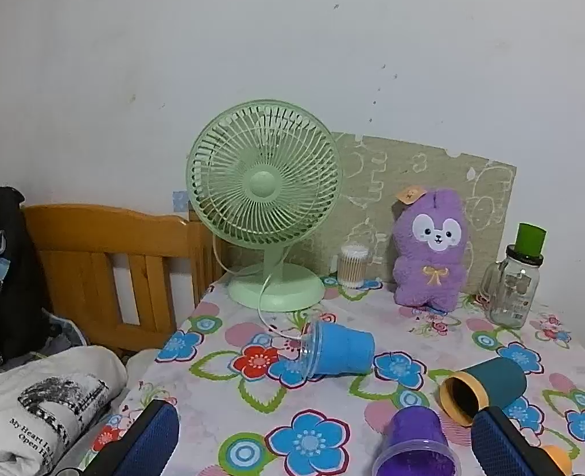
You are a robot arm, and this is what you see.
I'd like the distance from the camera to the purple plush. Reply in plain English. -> Approximately 580 millimetres.
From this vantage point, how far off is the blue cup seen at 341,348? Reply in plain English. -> Roughly 392 millimetres.
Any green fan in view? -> Yes
